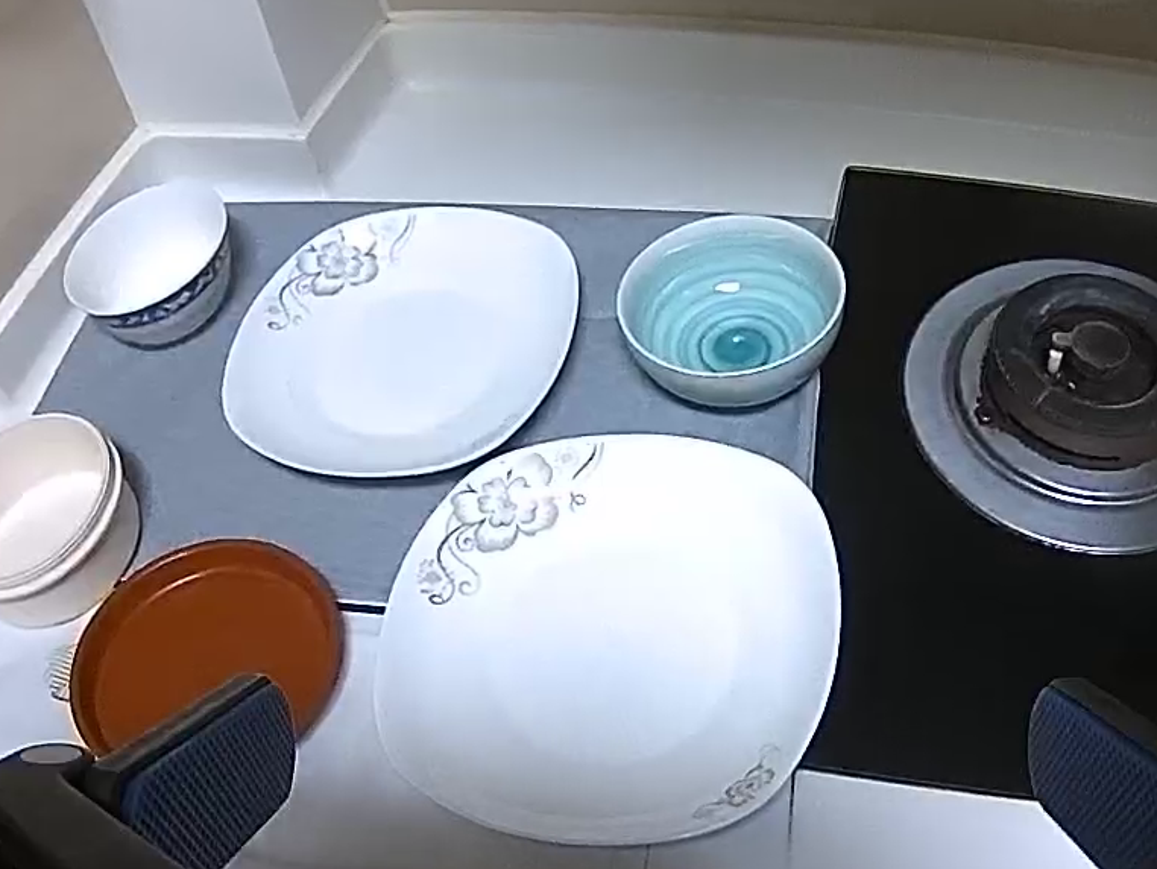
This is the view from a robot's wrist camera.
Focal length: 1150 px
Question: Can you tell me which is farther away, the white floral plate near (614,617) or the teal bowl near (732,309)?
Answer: teal bowl

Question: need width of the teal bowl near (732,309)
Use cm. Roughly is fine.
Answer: 12

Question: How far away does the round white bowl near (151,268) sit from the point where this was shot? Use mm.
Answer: 690

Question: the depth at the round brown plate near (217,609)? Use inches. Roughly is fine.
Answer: 22

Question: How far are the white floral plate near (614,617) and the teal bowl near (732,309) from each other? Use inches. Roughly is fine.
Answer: 8

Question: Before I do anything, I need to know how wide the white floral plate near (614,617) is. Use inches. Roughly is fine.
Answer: 9

